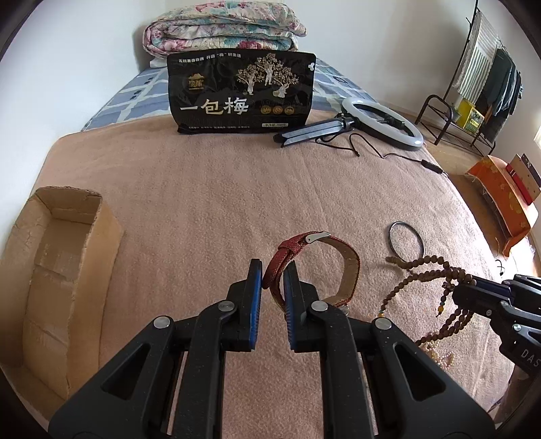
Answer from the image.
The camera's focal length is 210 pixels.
From the viewpoint of this photo, the spot at [136, 206] is 9.1 inches away.
Between the spot at [367, 106] and the spot at [92, 240], the distance is 27.8 inches.
The spot at [176, 229] sits 8.7 inches from the camera.
The camera is separated from the spot at [92, 240] by 5.3 inches.
The spot at [181, 135] appears at a camera distance of 13.0 inches.
Looking through the camera, the spot at [315, 307] is about 3.1 inches away.
The camera is separated from the spot at [367, 106] by 21.1 inches.
The depth of the spot at [293, 126] is 13.8 inches.
